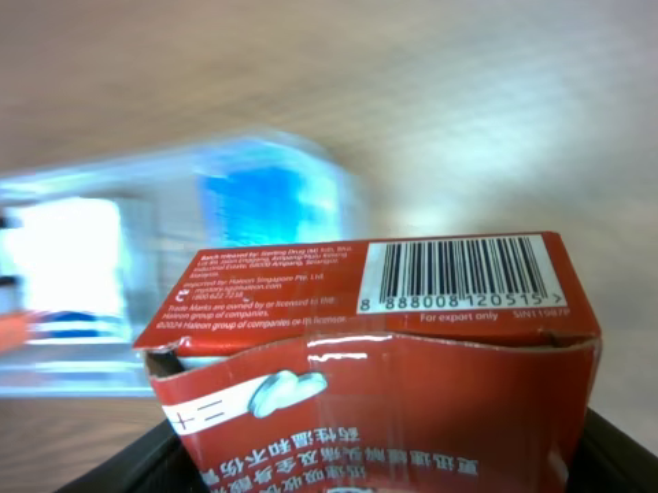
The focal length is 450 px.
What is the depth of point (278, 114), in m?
0.315
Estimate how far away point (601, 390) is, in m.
0.281
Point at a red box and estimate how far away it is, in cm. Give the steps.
Pixel: (396, 378)
Endpoints: (148, 364), (597, 361)
Span in the image = sqrt((597 - 148)^2 + (364 - 361)^2) = 449 px
Physical span ≈ 6.1 cm
Depth = focal length * physical span / span in the image = 450 * 6.1 / 449 = 6.1 cm
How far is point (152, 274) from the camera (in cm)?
35.9
